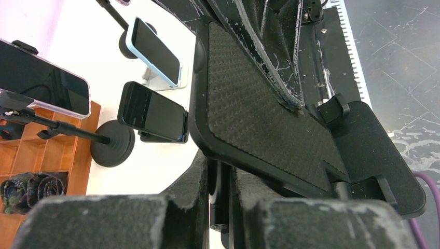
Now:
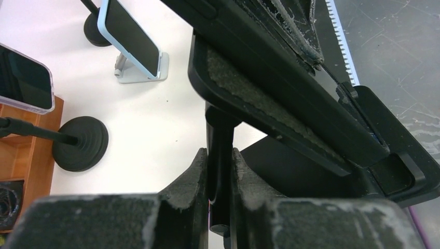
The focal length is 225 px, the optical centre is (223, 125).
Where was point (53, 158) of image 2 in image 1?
[91, 154]
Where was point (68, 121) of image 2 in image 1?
[103, 124]
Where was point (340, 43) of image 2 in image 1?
[350, 53]
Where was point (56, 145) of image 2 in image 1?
[93, 144]
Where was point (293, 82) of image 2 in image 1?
moved
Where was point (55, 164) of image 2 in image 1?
[92, 159]
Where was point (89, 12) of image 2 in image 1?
[123, 30]
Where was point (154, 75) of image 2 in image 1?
[176, 84]
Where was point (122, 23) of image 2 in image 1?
[146, 41]
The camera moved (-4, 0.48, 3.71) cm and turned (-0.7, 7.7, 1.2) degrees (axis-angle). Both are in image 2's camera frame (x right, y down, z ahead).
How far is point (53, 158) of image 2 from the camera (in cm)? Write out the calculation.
Same point in image 1: (91, 154)
Lens distortion: small
Corrected for the turn = (91, 154) rotated by (0.7, -7.7, -1.2) degrees = (48, 157)
Shift in x = 48 - 53 = -5 px, too small to triangulate
Depth ≈ 44.1 cm
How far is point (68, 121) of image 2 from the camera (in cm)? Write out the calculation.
Same point in image 1: (103, 124)
Lens distortion: small
Corrected for the turn = (103, 124) rotated by (0.7, -7.7, -1.2) degrees = (61, 124)
Shift in x = 61 - 68 = -7 px, too small to triangulate
Depth ≈ 45.4 cm
